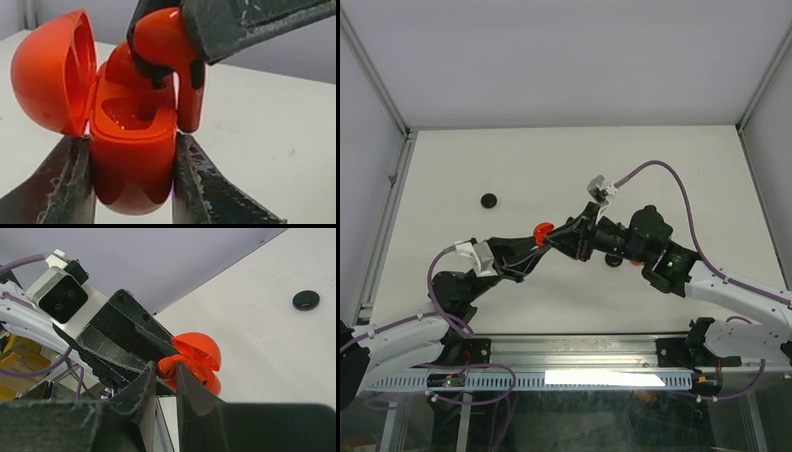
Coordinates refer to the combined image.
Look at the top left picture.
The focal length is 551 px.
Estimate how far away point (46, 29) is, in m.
0.139
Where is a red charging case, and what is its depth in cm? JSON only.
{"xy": [133, 153], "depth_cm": 12.1}
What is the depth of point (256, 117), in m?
0.677
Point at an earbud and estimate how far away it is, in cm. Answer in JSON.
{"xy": [166, 38], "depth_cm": 12.2}
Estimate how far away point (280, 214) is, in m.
0.507
